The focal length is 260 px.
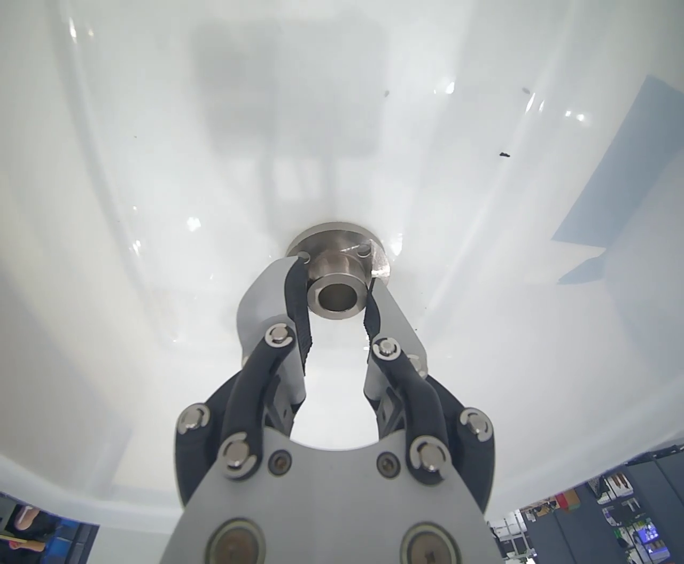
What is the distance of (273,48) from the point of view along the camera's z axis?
0.270ft

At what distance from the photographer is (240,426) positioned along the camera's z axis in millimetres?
64

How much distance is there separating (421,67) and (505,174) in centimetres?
5.9

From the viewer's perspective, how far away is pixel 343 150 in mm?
103

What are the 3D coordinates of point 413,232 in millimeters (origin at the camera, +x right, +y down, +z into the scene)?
(40, -26, 127)

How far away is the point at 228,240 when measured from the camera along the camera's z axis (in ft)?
0.416

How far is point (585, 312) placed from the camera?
0.571 feet

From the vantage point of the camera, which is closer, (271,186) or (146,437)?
(271,186)

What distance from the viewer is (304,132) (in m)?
0.099

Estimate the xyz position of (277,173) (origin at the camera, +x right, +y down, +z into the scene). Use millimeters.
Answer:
(-24, -47, 108)

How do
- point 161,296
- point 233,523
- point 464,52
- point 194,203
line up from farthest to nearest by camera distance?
point 161,296, point 194,203, point 464,52, point 233,523

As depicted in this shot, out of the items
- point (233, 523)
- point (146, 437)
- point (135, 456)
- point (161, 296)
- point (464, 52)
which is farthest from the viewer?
point (135, 456)

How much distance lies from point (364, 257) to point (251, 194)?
0.061 m

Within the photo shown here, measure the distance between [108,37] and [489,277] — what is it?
7.85 inches

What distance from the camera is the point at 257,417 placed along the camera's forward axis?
0.219 ft

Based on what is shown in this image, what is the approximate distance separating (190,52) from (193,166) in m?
0.039

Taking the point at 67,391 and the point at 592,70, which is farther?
the point at 67,391

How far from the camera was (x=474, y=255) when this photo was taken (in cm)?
13.7

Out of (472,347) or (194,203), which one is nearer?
(194,203)

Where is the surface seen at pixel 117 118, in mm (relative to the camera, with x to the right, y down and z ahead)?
(-84, -65, 92)

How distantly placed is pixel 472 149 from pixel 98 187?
164 millimetres

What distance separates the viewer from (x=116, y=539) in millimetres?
510

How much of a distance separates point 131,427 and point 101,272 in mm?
209
